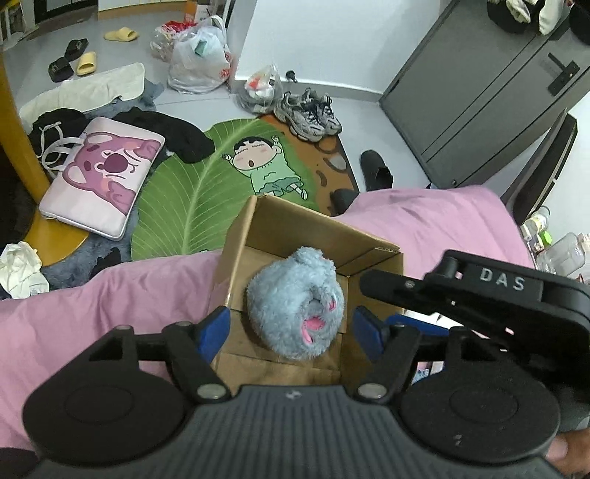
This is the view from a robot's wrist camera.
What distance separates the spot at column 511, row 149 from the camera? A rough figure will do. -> 83 cm
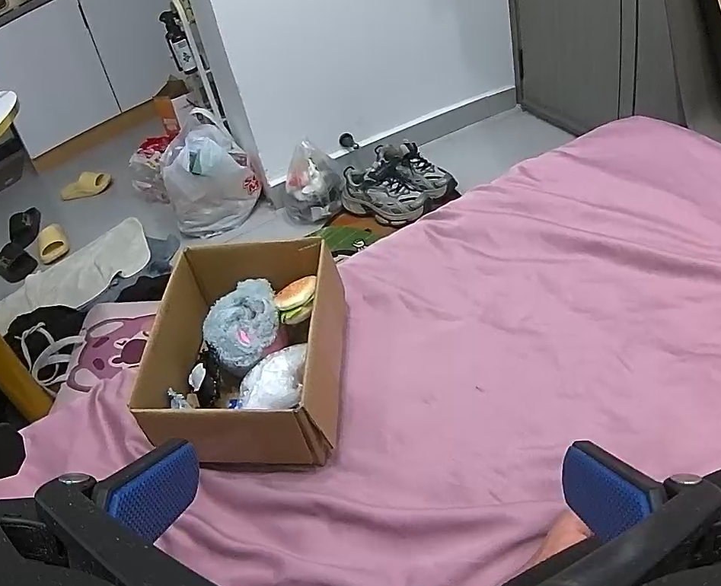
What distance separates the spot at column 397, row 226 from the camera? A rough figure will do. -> 142 cm
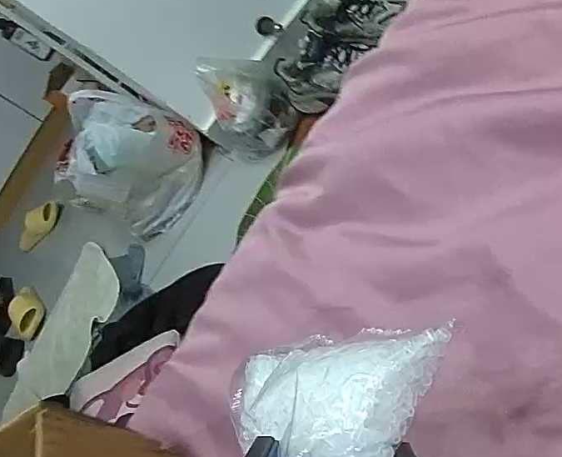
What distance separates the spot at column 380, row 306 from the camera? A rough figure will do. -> 27 cm
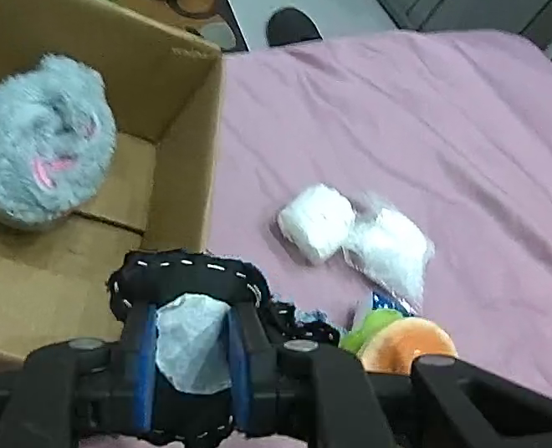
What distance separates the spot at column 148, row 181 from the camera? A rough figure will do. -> 37 cm
